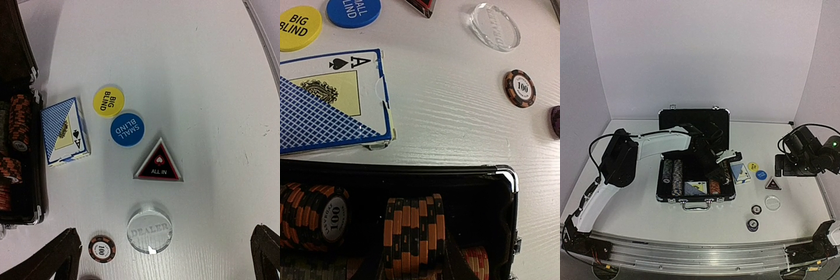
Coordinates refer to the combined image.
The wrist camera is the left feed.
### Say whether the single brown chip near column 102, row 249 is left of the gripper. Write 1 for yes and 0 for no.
1

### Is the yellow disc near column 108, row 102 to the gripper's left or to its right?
Pretty sure it's left.

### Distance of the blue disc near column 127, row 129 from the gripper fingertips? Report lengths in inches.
Looks like 8.4 in.

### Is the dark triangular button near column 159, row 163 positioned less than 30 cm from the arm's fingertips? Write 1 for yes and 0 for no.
1

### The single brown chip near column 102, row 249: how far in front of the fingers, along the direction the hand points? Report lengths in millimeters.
About 91 mm along the axis.

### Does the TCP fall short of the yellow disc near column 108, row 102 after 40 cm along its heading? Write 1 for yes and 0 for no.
0

